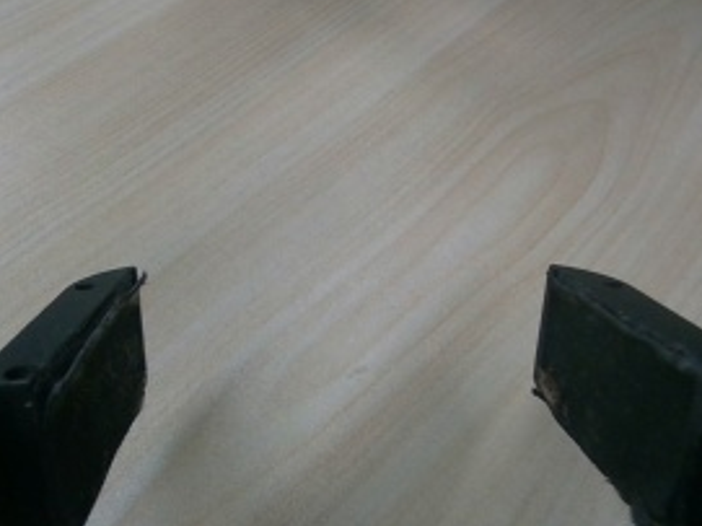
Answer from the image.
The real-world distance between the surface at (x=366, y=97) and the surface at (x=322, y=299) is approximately 6.8 cm.
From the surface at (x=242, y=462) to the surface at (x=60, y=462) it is 5.3 cm.
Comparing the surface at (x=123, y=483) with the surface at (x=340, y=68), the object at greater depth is the surface at (x=340, y=68).
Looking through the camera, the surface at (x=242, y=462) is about 11.2 cm away.
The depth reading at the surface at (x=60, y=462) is 6.4 cm.
